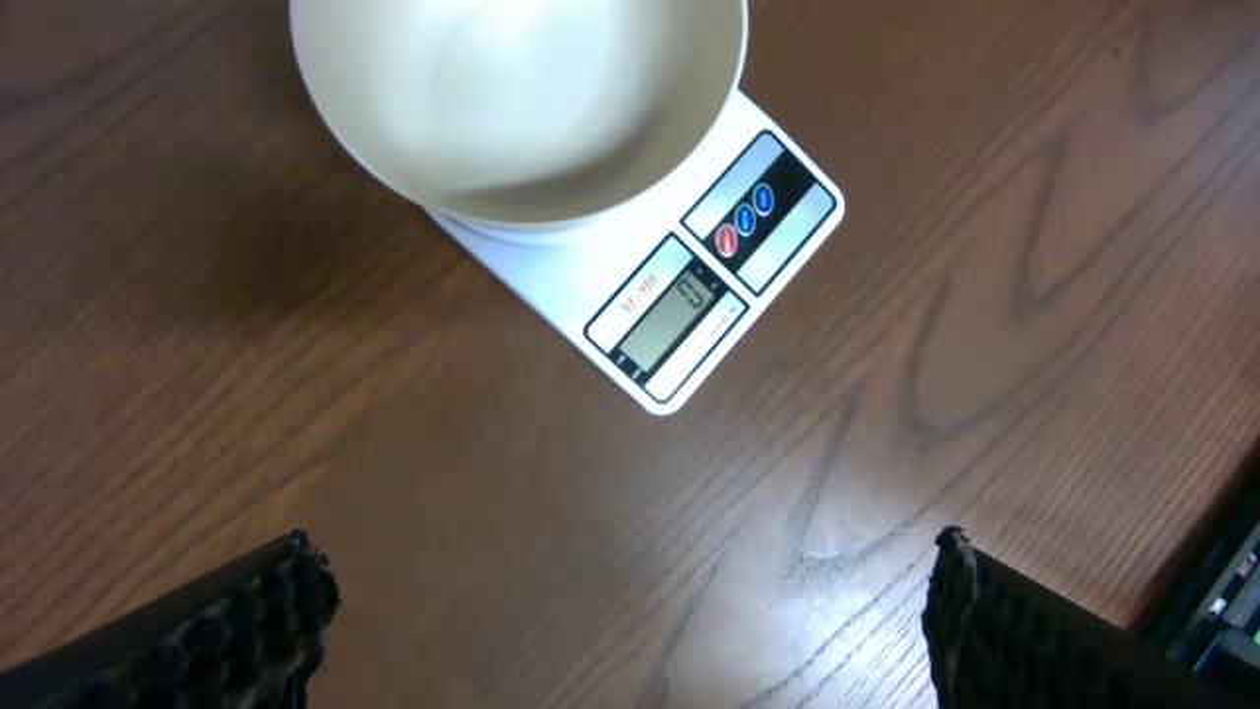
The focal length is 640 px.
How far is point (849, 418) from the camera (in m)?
0.34
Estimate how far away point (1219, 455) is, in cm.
35.6
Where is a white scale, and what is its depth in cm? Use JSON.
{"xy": [654, 282], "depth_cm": 31.6}
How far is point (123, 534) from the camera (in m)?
0.30
